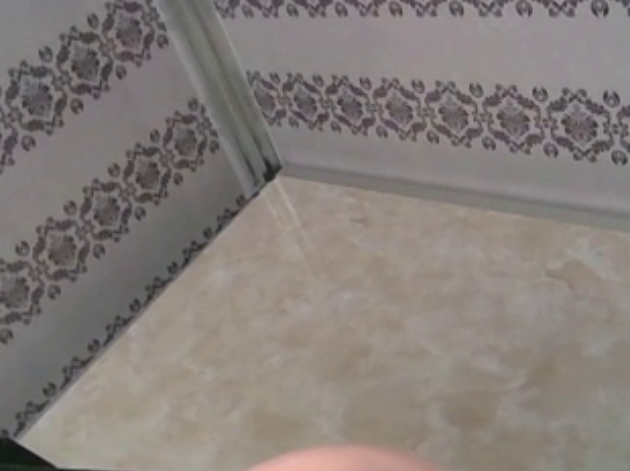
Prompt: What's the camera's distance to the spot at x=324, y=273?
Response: About 723 mm from the camera.

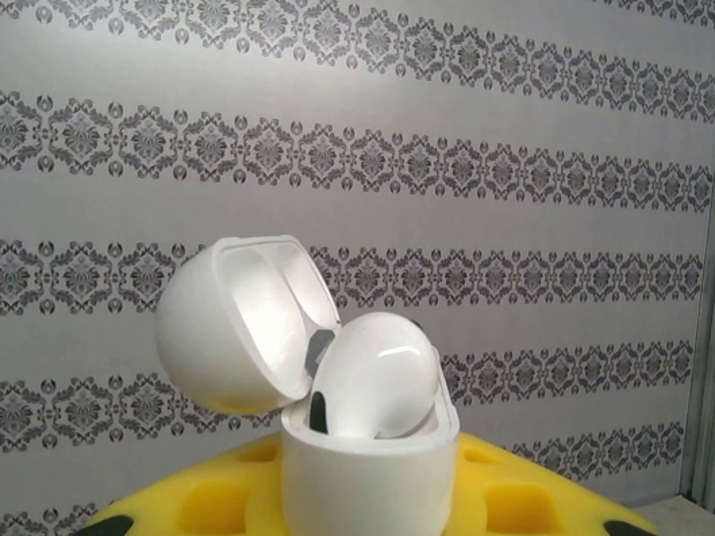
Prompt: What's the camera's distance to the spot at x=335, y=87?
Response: About 587 mm from the camera.

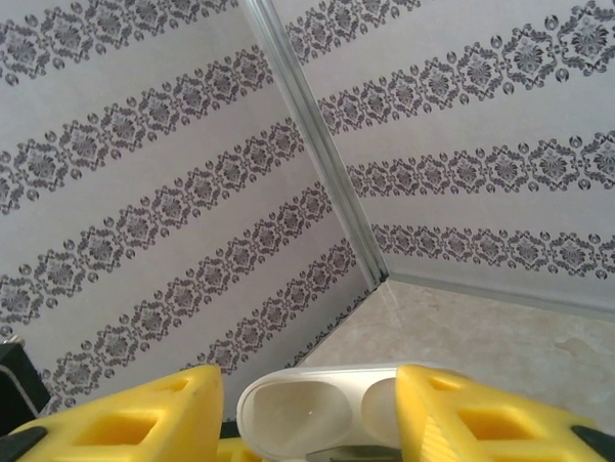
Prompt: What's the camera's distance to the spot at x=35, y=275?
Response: About 534 mm from the camera.

